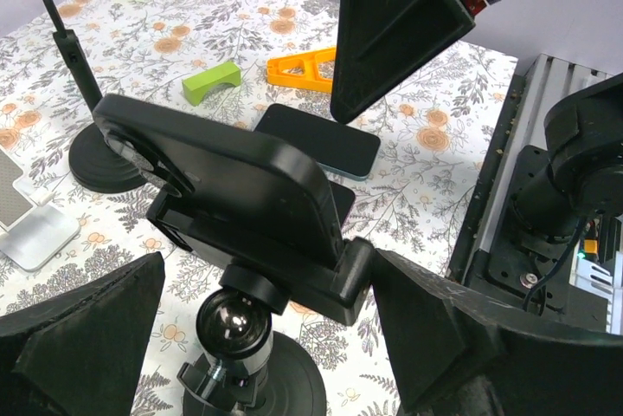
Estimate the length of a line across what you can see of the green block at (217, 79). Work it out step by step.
Real size ≈ 8.0 cm
Opposite edges: (184, 95), (239, 69)
Size in the image = √((239 - 184)² + (95 - 69)²) = 61 px
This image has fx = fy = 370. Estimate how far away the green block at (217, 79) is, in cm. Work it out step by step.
Distance = focal length × real size / size in the image = 370 × 8.0 / 61 = 48.5 cm
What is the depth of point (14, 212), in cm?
33.8
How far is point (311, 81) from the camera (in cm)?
49.8
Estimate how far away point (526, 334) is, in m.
0.064
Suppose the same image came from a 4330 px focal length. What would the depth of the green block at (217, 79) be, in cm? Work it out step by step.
Distance = focal length × real size / size in the image = 4330 × 8.0 / 61 = 567.9 cm
